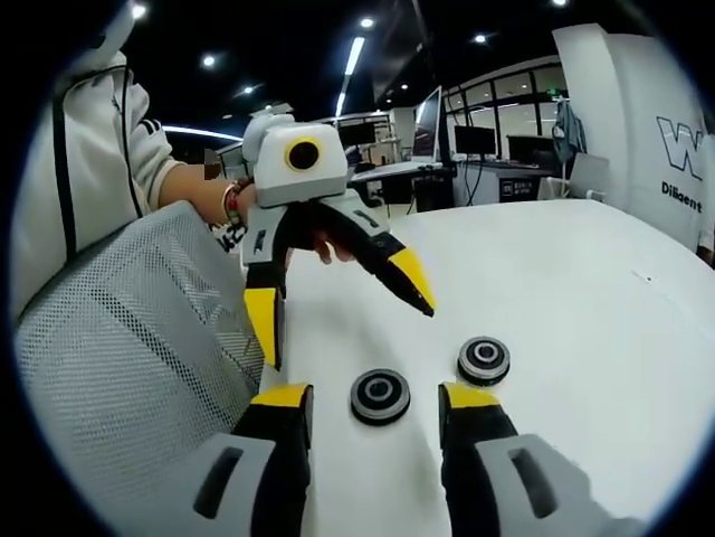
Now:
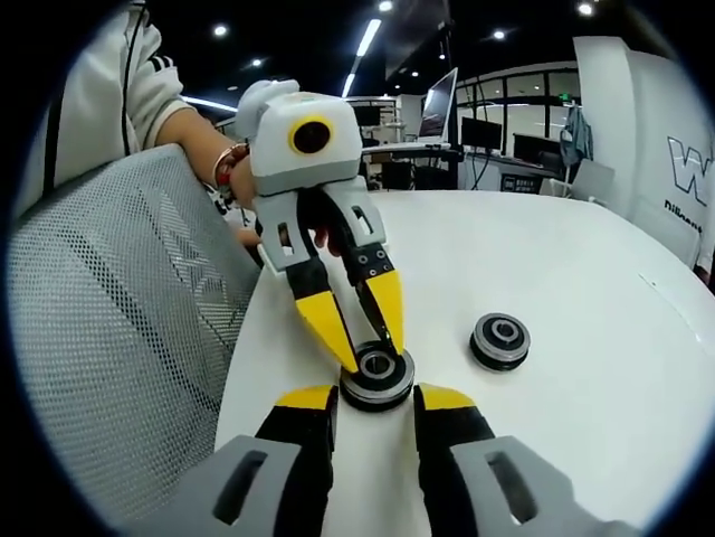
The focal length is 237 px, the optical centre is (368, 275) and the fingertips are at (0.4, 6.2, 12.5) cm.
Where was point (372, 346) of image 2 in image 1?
[374, 373]
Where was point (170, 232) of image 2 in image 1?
[188, 278]
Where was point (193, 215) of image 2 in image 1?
[207, 260]
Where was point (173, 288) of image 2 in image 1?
[198, 330]
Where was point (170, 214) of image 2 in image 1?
[186, 264]
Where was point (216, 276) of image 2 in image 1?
[228, 307]
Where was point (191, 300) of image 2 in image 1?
[214, 337]
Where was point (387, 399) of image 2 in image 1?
[389, 414]
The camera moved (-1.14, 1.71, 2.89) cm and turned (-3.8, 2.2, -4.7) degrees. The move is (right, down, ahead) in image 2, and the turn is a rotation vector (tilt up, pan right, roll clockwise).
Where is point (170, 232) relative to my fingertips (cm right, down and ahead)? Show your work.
In image 1: (188, 278)
Lens distortion: too large to triangulate
Depth ≈ 15.3 cm
Right of the camera ≈ -17.6 cm
Down from the camera ≈ -3.8 cm
Offset = (right, down, depth) − fingertips = (-17.6, -3.8, 15.3) − (0.4, 6.2, 12.5) = (-18.0, -10.0, 2.8) cm
Between the fingers? no
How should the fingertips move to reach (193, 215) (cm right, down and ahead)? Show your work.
In image 1: (207, 260)
Lens distortion: too large to triangulate
Depth ≈ 18.7 cm
Right of the camera ≈ -17.7 cm
Down from the camera ≈ -6.1 cm
Offset = (right, down, depth) − fingertips = (-17.7, -6.1, 18.7) − (0.4, 6.2, 12.5) = (-18.1, -12.3, 6.2) cm
Between the fingers? no
